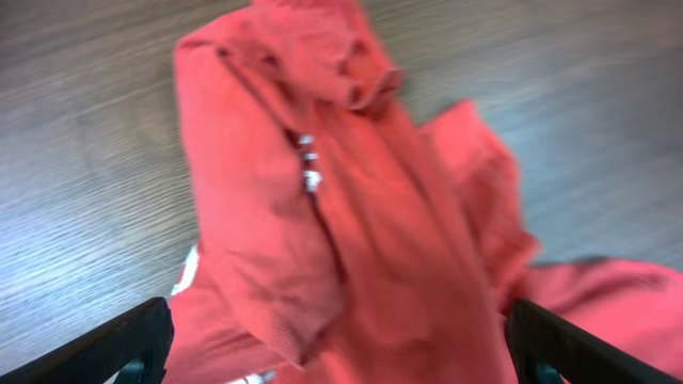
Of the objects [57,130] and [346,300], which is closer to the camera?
[346,300]

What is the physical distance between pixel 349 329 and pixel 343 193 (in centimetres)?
8.2

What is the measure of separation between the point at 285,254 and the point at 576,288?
223mm

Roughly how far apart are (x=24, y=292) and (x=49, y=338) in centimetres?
3.3

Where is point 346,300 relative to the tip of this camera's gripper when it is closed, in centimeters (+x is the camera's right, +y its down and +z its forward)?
(0.4, 3.1, 11.2)

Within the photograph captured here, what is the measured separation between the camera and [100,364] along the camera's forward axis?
0.224 feet

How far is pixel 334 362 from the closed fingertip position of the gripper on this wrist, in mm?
119

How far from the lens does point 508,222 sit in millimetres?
265

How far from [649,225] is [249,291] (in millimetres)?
334

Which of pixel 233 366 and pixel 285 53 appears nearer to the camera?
pixel 233 366

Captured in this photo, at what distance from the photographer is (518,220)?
272 millimetres

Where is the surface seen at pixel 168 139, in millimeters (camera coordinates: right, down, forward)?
(-120, -37, 238)

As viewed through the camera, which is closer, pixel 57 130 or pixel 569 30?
pixel 57 130

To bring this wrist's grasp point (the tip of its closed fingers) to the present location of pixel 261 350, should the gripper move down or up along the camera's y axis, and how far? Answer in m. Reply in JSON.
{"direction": "down", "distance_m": 0.058}

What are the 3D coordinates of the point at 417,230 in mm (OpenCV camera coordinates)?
(48, 24, 221)

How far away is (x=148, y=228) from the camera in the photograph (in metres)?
0.229

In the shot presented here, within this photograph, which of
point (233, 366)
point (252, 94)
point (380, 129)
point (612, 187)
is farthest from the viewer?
point (612, 187)

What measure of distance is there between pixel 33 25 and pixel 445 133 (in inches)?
11.71

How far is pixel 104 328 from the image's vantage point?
0.074 metres

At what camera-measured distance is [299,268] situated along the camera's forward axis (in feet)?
0.656

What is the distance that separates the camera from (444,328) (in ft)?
0.671

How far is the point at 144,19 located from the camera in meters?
0.245

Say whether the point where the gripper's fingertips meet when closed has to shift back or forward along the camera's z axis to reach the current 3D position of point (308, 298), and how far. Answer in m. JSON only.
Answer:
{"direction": "forward", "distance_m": 0.098}

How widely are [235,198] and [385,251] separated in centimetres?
9.6

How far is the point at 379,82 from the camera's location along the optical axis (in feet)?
0.774

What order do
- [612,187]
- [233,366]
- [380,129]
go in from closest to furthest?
1. [233,366]
2. [380,129]
3. [612,187]

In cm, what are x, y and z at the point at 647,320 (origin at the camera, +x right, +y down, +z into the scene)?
(23.2, 9.7, 26.1)
